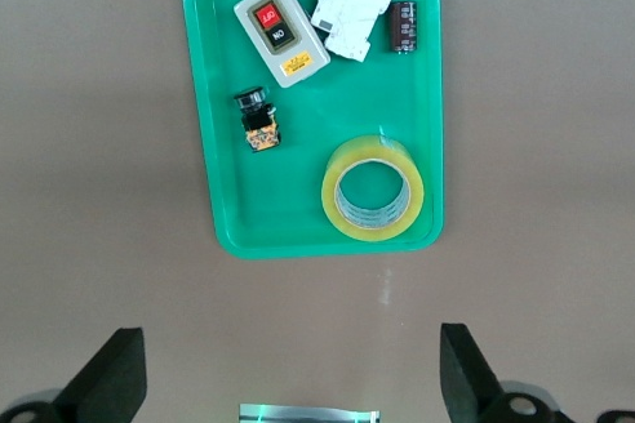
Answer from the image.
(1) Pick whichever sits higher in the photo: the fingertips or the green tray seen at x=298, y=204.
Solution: the green tray seen at x=298, y=204
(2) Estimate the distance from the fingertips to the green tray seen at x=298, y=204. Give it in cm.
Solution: approx. 43.7 cm
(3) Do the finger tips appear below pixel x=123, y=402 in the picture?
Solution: no
